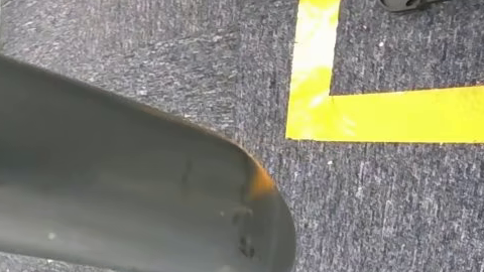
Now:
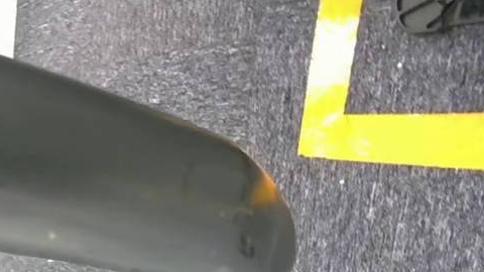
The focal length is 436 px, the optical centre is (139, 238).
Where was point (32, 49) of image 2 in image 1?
[18, 48]
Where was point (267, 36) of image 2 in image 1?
[251, 22]
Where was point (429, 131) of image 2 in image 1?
[412, 108]
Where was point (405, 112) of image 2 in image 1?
[389, 90]
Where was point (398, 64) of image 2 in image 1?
[380, 44]
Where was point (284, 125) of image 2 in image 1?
[271, 109]
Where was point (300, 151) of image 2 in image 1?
[288, 134]
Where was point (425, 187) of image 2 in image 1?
[411, 163]
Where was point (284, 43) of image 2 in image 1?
[268, 28]
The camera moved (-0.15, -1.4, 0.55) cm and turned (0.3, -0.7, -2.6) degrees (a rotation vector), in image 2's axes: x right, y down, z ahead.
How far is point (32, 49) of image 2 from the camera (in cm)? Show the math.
In image 1: (18, 48)
Lens distortion: small
Corrected for the turn = (18, 48) rotated by (-0.3, 0.7, 2.6) degrees = (33, 46)
Parallax in y = 46 − 49 = -3 px, too small to triangulate
Estimated depth ≈ 151.1 cm
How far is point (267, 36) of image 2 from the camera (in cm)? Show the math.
In image 1: (251, 22)
Lens distortion: small
Corrected for the turn = (251, 22) rotated by (-0.3, 0.7, 2.6) degrees = (266, 30)
Parallax in y = 30 − 36 = -6 px, too small to triangulate
Estimated depth ≈ 77.9 cm
